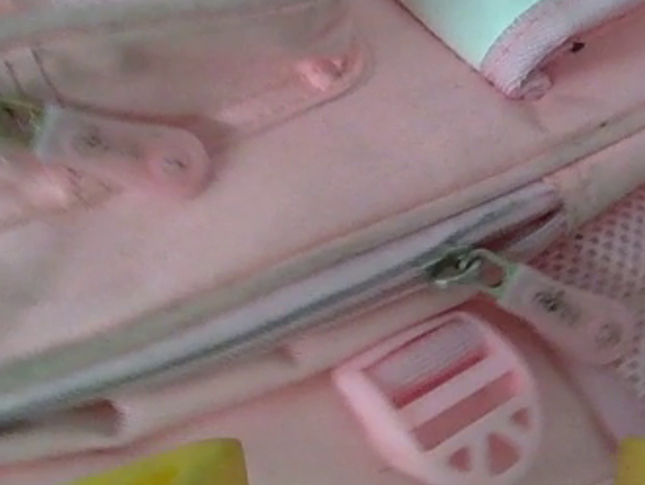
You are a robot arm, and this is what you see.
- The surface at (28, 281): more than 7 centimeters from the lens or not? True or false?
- true
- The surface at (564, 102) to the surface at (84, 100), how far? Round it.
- It comes to 10 centimeters.
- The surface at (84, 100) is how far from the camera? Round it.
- Close to 15 centimeters.
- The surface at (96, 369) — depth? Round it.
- Its depth is about 14 centimeters.
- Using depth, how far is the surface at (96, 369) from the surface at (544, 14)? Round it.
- About 11 centimeters, straight-line.
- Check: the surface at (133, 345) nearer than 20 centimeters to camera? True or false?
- true
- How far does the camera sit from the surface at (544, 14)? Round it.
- Depth: 16 centimeters.
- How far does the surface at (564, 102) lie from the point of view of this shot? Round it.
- The depth is 16 centimeters.
